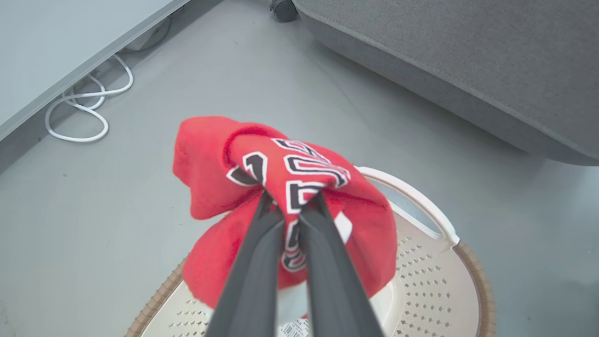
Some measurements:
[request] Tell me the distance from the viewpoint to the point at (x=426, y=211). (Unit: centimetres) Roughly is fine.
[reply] Its depth is about 23 centimetres.
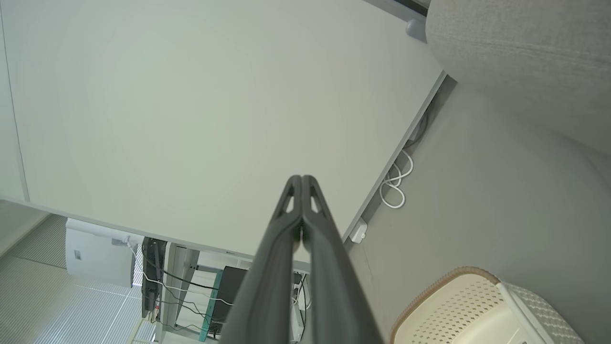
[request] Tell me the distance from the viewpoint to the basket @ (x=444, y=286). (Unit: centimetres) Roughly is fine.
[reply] Its depth is about 41 centimetres.
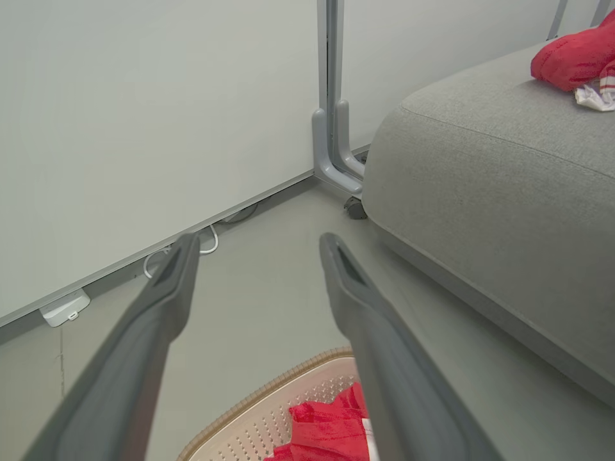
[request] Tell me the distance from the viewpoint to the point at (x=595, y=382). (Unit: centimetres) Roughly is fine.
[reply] Its depth is about 43 centimetres.
